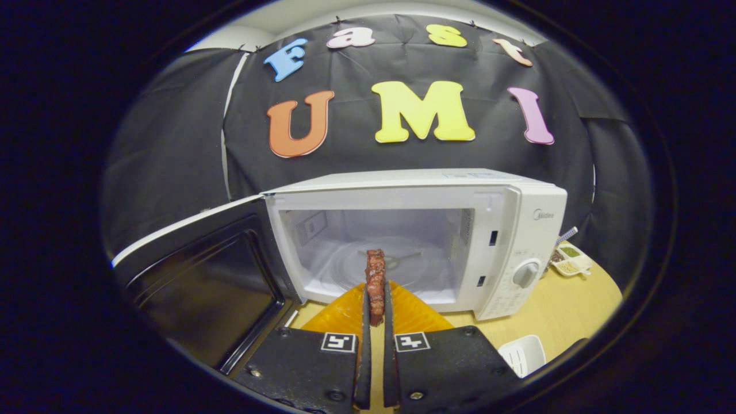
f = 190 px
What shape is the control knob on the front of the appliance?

Round

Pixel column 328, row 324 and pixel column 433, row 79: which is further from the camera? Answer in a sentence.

That's pixel column 433, row 79.

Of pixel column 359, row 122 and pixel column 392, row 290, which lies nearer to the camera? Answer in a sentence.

Pixel column 392, row 290 is closer to the camera.

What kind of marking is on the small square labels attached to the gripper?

Black-and-white square marker patterns

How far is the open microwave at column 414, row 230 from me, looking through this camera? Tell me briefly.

49.9 centimeters.

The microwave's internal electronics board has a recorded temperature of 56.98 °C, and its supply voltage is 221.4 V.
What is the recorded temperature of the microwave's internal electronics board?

The recorded temperature of the electronics board is 56.98 °C.

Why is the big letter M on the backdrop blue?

The letter M is not blue; it is yellow.

